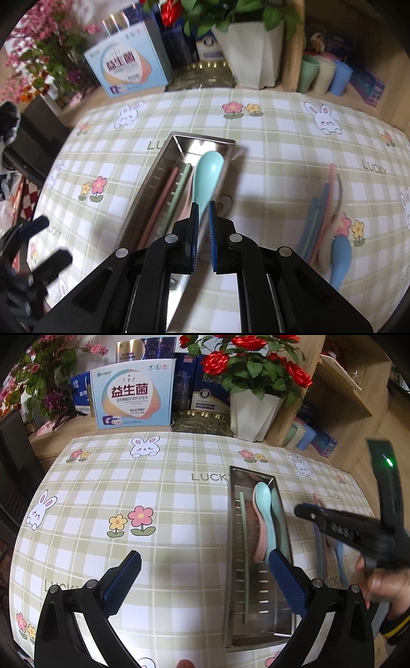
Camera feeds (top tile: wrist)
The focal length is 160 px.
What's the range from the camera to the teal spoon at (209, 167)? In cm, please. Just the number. 19.9
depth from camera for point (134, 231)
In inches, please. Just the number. 7.0
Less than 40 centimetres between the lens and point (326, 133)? Yes
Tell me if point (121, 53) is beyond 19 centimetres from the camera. Yes
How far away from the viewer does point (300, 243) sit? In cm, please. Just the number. 15.4
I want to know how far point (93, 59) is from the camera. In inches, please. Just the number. 13.8
